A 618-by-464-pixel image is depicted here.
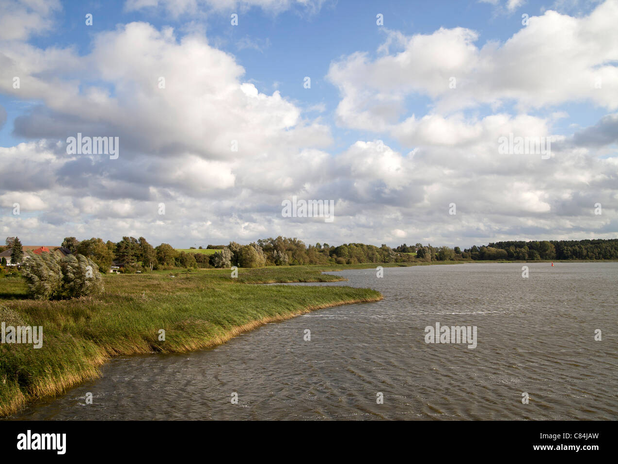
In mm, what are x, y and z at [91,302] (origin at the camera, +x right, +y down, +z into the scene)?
(-15328, 5003, 25616)

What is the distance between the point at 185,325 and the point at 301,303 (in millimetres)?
15969

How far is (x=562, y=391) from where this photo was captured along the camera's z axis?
14.2 metres

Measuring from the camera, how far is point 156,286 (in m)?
43.1

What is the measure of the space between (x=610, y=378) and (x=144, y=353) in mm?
22285

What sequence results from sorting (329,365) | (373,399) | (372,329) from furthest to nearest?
(372,329), (329,365), (373,399)

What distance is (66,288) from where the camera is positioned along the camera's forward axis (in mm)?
30536

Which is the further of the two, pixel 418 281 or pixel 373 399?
pixel 418 281

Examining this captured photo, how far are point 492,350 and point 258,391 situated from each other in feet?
45.7

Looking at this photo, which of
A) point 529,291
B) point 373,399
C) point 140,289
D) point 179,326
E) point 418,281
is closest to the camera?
point 373,399

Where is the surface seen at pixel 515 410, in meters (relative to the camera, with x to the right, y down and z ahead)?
(7.09, 6.12, 12.48)

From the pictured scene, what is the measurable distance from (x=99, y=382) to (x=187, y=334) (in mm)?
6302

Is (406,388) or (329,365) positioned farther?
(329,365)

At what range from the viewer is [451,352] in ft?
67.3

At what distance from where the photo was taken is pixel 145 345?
1996 cm

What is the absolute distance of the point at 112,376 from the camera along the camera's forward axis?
15.8 metres

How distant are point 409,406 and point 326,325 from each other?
15905mm

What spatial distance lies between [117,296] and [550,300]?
4600cm

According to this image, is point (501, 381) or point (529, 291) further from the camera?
point (529, 291)

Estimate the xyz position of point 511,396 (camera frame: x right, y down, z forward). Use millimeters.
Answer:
(7642, 6221, 13738)

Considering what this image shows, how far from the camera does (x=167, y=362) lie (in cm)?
1824

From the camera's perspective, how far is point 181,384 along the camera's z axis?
14984mm
